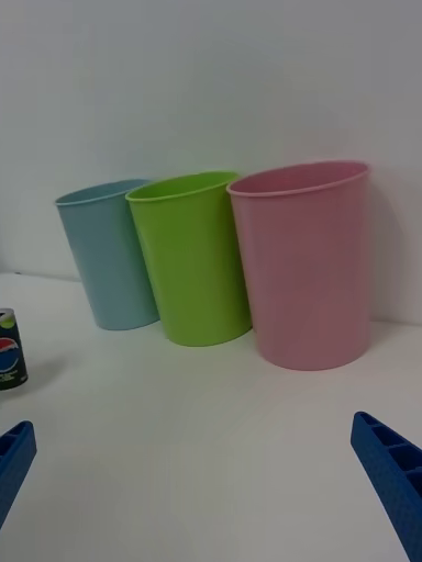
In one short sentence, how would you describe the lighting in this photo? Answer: The lighting is soft and somewhat dim, with only faint shadows.
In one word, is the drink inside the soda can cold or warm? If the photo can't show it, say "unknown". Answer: Unknown
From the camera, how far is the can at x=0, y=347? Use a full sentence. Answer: The can at x=0, y=347 sits 54.0 centimeters from the camera.
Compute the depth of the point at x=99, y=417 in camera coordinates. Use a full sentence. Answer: The point at x=99, y=417 is at a depth of 48.6 centimeters.
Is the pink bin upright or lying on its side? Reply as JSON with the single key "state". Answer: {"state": "upright"}
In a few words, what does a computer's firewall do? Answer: Filters network traffic
